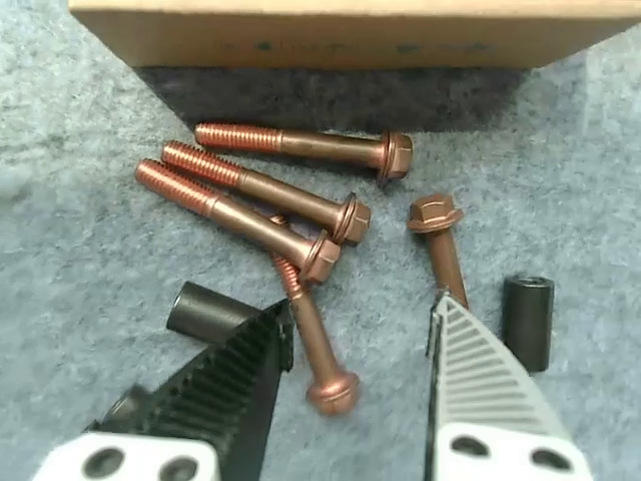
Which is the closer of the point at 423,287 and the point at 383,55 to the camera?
the point at 383,55

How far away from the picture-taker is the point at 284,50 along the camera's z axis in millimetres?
140

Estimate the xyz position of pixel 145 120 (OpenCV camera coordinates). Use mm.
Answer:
(-61, -42, 159)

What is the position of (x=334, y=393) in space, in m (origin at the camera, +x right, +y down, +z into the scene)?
(0.005, 0.055, 0.164)

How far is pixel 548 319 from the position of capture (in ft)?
0.565

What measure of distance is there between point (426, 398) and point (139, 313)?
4.56 inches

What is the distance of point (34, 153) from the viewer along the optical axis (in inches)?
6.09

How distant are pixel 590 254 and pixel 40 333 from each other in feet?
0.701

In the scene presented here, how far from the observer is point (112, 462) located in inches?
2.90

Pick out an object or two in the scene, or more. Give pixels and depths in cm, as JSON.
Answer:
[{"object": "black sleeve", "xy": [205, 312], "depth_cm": 15.3}, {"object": "cardboard box", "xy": [351, 30], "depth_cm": 12.5}]

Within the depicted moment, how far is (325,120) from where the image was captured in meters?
0.167

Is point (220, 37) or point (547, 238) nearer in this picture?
point (220, 37)

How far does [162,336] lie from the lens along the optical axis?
0.545 ft

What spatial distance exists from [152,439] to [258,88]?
0.124 metres

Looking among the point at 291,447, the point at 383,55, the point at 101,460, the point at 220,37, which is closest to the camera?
the point at 101,460

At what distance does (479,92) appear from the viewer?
17.4 cm

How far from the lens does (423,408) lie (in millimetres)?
183

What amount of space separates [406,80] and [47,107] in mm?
127
